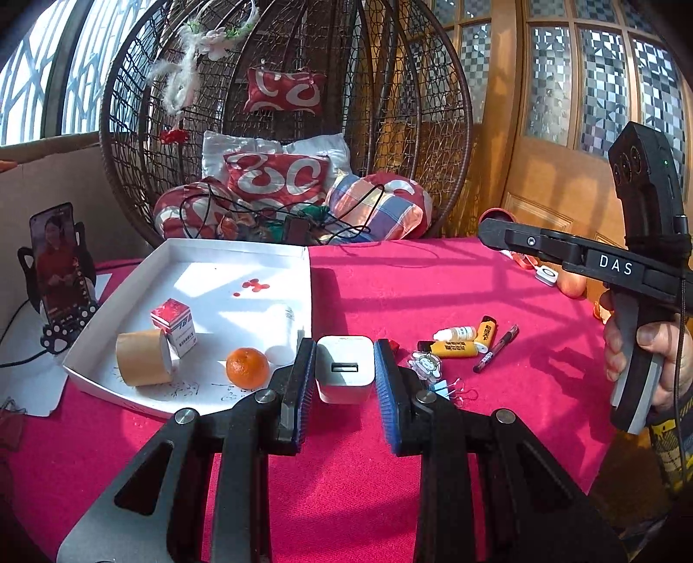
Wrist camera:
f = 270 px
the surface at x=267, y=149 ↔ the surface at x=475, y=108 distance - 77.7 cm.
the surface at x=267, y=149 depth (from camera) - 90.4 cm.
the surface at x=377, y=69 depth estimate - 84.3 cm.
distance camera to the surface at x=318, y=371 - 11.2 cm.
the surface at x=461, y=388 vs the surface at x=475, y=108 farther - The surface at x=475, y=108.
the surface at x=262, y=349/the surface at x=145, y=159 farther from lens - The surface at x=145, y=159.
